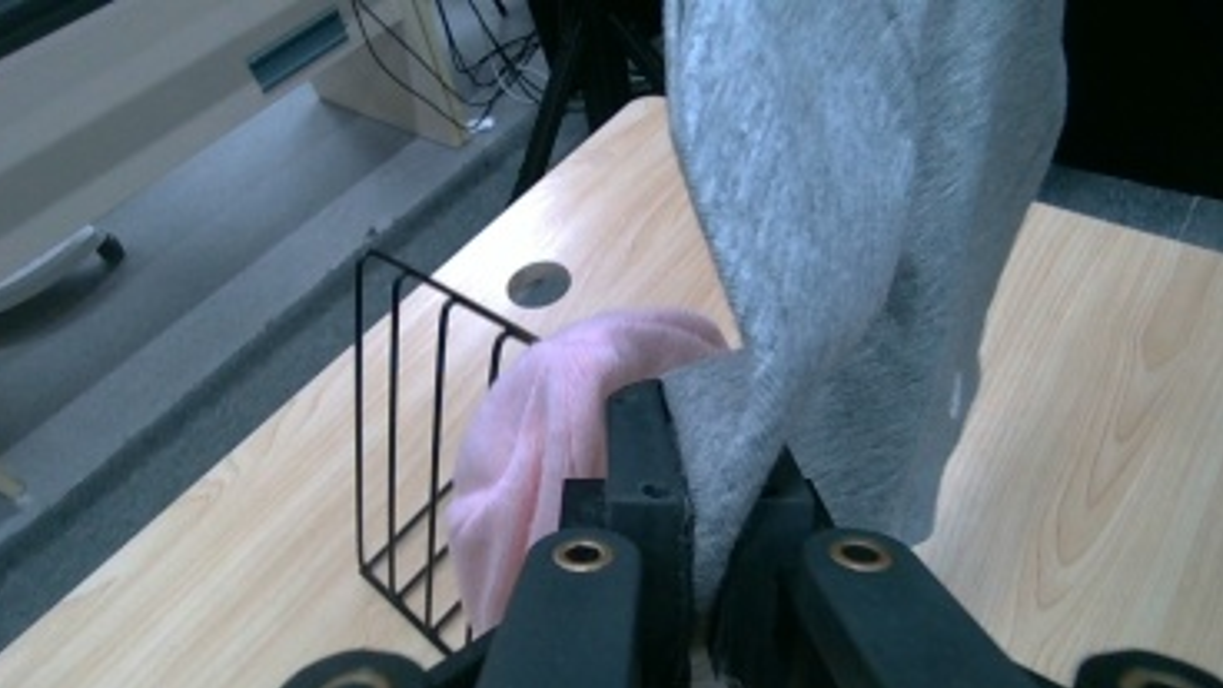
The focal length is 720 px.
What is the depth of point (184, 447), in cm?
128.9
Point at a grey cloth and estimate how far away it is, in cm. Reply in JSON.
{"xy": [849, 250], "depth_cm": 9.2}
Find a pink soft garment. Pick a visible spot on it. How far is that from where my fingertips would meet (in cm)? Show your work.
Where the fingertips would meet: pixel (667, 446), depth ≈ 11.4 cm
Pink soft garment: pixel (540, 450), depth ≈ 24.1 cm
Ahead = object depth − fingertip depth = 24.1 − 11.4 = 12.7 cm
Right of the fingertips ≈ -3.2 cm
Down from the fingertips ≈ 1.0 cm
Total distance = √(ahead² + right² + down²) = √(12.7² + (-3.2)² + 1.0²) = 13.1 cm
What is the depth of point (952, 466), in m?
0.407
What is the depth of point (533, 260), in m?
0.564
